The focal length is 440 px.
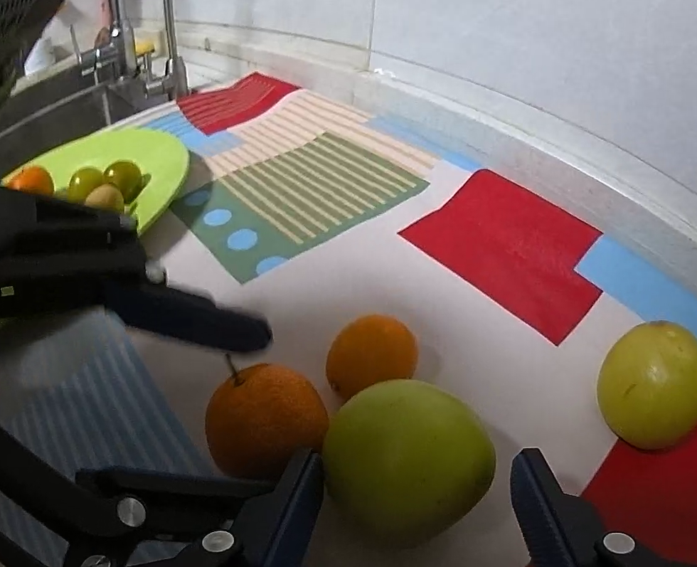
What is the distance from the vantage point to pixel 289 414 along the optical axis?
0.404 feet

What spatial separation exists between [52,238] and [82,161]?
0.240 metres

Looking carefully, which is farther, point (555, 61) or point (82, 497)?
point (555, 61)

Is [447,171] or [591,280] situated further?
[447,171]

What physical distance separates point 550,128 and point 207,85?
1.305 ft

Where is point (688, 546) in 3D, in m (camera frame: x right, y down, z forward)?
(0.125, 0.096, 0.104)

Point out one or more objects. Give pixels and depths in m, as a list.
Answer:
- green apple (407, 460): 0.098 m
- patterned mat (502, 249): 0.222 m
- white tiled wall (623, 28): 0.174 m
- yellow-green fruit (655, 385): 0.123 m
- lime green plate (164, 163): 0.277 m

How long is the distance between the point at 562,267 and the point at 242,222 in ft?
0.588

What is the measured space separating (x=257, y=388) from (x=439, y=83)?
0.261 m

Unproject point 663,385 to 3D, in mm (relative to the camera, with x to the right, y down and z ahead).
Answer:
(109, 33, 121)

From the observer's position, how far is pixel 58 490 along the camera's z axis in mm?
74

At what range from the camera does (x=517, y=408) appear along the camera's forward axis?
0.159 meters

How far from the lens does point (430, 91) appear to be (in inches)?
11.84

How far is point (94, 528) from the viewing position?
74 millimetres

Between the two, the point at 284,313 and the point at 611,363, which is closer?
the point at 611,363

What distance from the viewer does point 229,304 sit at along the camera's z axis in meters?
0.202

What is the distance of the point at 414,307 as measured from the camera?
20.0 centimetres

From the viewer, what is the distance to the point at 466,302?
0.660ft
